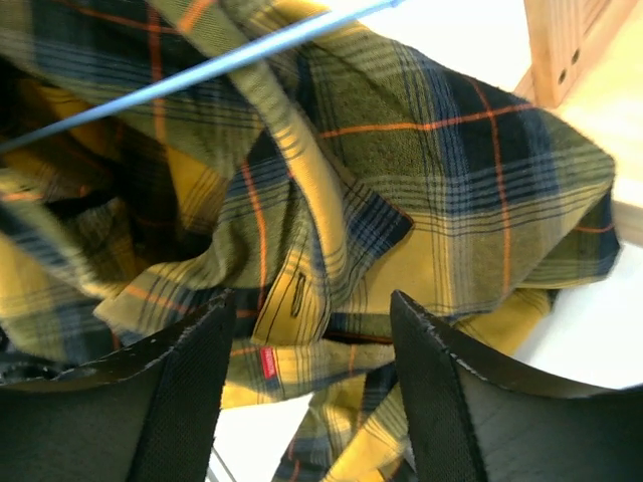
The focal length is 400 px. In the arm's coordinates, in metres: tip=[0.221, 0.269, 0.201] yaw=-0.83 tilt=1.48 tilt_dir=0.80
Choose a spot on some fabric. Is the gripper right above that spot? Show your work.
Fabric: pixel (414, 171)
Spot straight below the gripper: (323, 306)
Gap right in the picture ~ 0.045 m
Gap up in the picture ~ 0.047 m
Picture right, in the arm's axes = (cos(yaw), sin(yaw)) = (cos(-0.83), sin(-0.83)) = (0.675, -0.738)
Picture up, in the arm's axes = (-sin(yaw), cos(yaw)) = (0.738, 0.675)
Move = gap right * picture right + gap up * picture up = 0.045 * (0.675, -0.738) + 0.047 * (0.738, 0.675) = (0.065, -0.001) m
New position = tip + move = (0.221, 0.269) + (0.065, -0.001) = (0.286, 0.268) m
Distance to move = sqrt(0.065**2 + (-0.001)**2) = 0.065 m
Lined up (within 0.02 m)? 0.065 >= 0.02, so no
